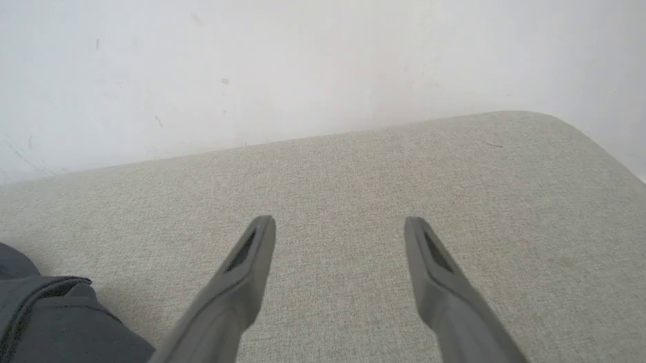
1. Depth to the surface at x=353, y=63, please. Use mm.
The camera is 493 millimeters from the surface at x=353, y=63.
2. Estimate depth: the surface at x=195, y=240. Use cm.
About 29.6 centimeters from the camera.
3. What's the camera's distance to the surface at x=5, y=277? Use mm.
I'd estimate 275 millimeters.
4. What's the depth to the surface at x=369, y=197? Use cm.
Roughly 31.3 centimeters from the viewpoint.
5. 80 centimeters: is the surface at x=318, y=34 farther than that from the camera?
no
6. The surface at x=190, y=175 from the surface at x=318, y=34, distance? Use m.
Just about 0.254 meters.
